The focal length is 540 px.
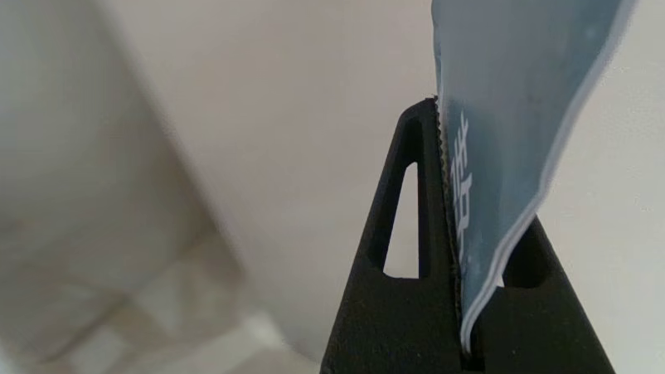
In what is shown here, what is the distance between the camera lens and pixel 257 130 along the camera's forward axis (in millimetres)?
414

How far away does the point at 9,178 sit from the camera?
2.583 ft

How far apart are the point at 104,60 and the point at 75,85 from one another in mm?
51

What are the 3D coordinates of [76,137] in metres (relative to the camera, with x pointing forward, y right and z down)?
(0.826, -0.377, -0.076)

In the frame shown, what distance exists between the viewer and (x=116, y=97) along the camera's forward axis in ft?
2.757

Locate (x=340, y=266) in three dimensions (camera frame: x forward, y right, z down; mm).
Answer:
(543, 7, 79)

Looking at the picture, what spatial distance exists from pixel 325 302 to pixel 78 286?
1.740 ft

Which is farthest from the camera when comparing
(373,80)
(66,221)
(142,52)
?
(66,221)

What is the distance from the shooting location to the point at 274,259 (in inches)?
25.00

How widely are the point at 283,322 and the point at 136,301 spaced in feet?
1.228

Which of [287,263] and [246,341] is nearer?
[287,263]

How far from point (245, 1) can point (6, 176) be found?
634 millimetres

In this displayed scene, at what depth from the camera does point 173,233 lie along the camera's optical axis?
42.21 inches

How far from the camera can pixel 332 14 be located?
0.262m

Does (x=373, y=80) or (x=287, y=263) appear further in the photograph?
(x=287, y=263)

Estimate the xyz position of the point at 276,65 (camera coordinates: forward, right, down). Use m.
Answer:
(0.330, -0.035, -0.075)

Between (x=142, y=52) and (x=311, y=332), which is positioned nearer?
(x=142, y=52)

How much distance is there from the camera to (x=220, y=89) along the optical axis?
0.400m

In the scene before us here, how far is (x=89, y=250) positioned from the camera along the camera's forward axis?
3.123 ft

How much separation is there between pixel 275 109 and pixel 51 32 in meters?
0.514

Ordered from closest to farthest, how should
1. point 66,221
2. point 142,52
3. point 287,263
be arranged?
point 142,52
point 287,263
point 66,221

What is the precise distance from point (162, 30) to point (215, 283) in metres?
0.752

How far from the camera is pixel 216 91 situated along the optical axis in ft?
1.333
